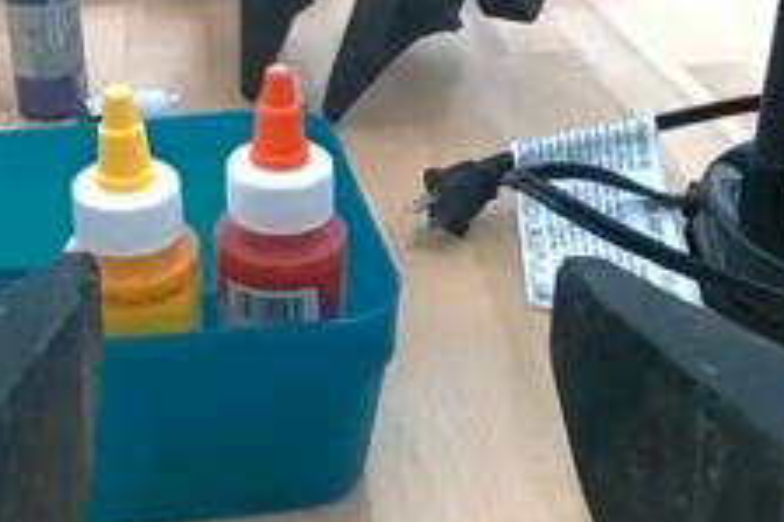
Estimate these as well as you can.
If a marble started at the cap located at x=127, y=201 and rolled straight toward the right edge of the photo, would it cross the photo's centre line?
yes

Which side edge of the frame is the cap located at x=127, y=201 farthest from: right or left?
right

